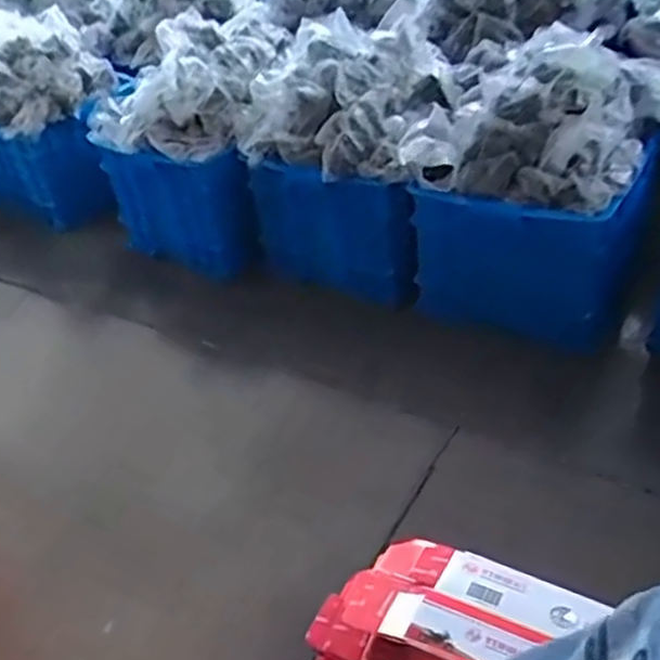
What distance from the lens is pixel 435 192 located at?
1.342 metres

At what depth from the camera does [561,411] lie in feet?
4.948

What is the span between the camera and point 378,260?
1471 millimetres

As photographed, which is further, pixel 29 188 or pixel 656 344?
pixel 29 188

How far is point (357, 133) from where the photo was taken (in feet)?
4.728

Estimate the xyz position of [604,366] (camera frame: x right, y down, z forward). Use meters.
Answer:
(0.519, 0.070, 1.451)

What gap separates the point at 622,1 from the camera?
1.702 m

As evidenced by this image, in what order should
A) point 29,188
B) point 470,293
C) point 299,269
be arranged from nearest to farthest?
point 470,293, point 299,269, point 29,188

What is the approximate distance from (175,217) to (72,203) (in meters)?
0.349

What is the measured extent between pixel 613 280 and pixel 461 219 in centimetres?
28.6

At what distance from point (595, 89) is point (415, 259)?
1.374ft

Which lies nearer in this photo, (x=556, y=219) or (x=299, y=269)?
(x=556, y=219)

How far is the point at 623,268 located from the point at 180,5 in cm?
145.8

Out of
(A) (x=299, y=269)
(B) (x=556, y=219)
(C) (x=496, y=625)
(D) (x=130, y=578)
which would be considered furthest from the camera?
(A) (x=299, y=269)

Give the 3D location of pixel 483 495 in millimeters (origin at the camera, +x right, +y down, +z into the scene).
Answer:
(248, 267, 1231)

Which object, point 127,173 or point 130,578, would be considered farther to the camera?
point 127,173

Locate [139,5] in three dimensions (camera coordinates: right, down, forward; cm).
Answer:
(-53.4, -90.7, 216.8)

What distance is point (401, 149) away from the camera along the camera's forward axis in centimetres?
137.0

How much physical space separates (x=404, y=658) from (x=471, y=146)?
0.860 metres

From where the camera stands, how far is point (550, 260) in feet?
4.354

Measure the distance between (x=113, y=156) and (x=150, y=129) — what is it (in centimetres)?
12.8

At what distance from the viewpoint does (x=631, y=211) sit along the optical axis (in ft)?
4.140

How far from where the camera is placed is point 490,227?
52.11 inches
